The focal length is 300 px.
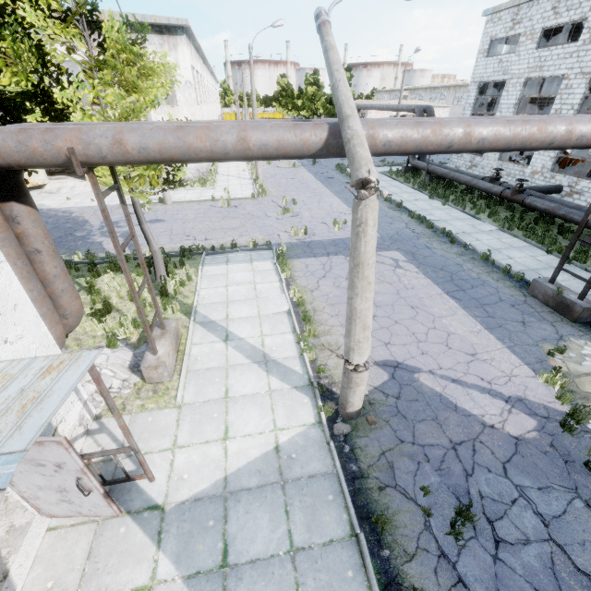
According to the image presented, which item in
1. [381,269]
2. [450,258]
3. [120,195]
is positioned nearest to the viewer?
[120,195]

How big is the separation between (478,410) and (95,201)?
2410 centimetres

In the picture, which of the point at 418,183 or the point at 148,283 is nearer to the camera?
the point at 148,283

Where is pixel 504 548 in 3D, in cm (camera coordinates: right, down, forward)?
(318, 384, 450)

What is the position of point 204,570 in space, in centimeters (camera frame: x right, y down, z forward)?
(-132, 400, 430)

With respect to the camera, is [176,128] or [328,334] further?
[328,334]

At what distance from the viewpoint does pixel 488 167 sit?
23.6 m

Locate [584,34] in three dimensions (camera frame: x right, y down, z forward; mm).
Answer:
(16104, -14511, 16438)

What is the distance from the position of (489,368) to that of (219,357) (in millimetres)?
6970

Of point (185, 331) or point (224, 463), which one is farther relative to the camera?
point (185, 331)

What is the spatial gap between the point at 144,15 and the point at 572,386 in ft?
92.2

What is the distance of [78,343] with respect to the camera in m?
8.36

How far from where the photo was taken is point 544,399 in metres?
6.73

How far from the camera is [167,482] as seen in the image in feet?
17.4

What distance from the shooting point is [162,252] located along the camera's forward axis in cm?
1299

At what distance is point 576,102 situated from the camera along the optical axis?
17.2 metres

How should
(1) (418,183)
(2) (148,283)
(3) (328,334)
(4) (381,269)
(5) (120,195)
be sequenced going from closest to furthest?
1. (5) (120,195)
2. (2) (148,283)
3. (3) (328,334)
4. (4) (381,269)
5. (1) (418,183)

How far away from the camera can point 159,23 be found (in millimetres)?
19203

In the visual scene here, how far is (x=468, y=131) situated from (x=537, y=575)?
7.11m

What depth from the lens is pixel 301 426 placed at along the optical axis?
620 cm

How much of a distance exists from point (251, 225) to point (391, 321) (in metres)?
9.99

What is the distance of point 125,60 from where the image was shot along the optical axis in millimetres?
7660

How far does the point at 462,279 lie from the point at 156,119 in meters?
23.7
